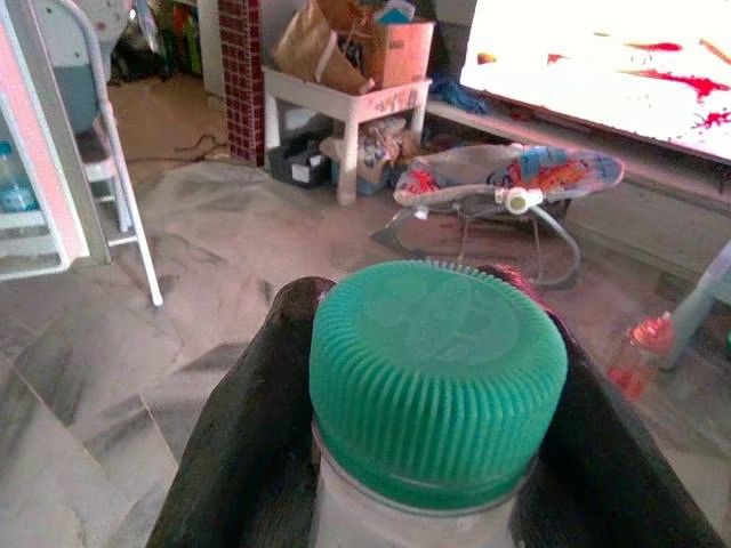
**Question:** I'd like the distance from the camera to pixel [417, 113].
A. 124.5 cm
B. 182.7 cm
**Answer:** B.

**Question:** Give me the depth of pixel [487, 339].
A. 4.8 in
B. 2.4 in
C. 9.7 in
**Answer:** B.

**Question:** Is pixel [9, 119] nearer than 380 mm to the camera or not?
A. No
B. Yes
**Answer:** A.

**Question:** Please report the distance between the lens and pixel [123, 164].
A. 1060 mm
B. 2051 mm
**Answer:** A.

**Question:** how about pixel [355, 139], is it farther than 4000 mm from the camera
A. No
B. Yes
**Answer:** A.

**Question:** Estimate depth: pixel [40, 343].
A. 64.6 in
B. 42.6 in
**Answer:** B.

